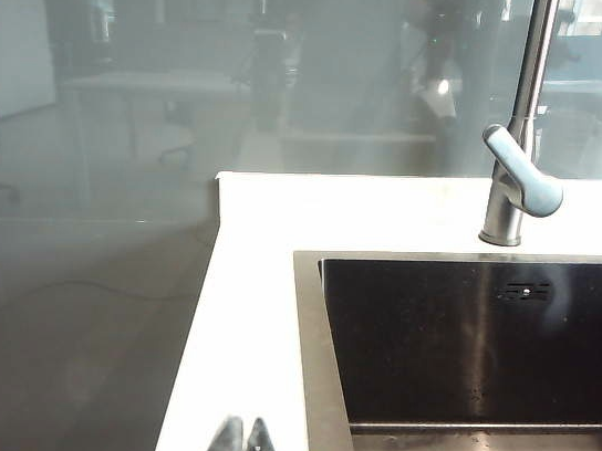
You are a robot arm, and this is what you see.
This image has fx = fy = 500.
Query: distance from camera to the surface at <530, 108>?
Result: 53.2 centimeters.
Query: Less than 90 centimeters between the lens and the surface at <207, 315>? (yes/no)
Result: Yes.
Query: What's the 3D distance the surface at <533, 242> to the surface at <519, 244>?
Result: 2.5 centimeters.
Query: Compared to the surface at <533, 242>, how much farther from the lens is the surface at <1, 415>?
Result: 12.6 centimeters.
Query: Which object lies further away from the lens, the surface at <298, 324> or the surface at <539, 182>?
Result: The surface at <539, 182>.
